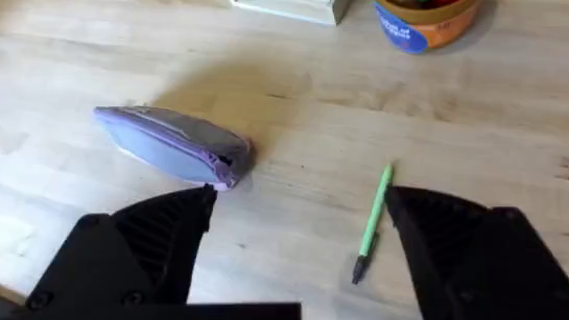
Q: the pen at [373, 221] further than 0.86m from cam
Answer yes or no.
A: no
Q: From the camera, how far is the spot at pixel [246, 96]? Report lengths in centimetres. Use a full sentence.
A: The z-distance from the camera to the spot at pixel [246, 96] is 56.4cm.
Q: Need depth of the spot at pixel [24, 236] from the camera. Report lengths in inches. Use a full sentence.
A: From the viewpoint of this photo, the spot at pixel [24, 236] is 23.7in away.
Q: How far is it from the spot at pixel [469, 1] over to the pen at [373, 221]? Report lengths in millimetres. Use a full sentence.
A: The Euclidean distance from the spot at pixel [469, 1] to the pen at [373, 221] measures 269mm.
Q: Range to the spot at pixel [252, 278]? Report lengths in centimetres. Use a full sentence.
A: The range from the camera to the spot at pixel [252, 278] is 47.9cm.
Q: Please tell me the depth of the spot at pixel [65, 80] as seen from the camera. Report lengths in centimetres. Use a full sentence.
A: The spot at pixel [65, 80] appears at a camera distance of 68.3cm.
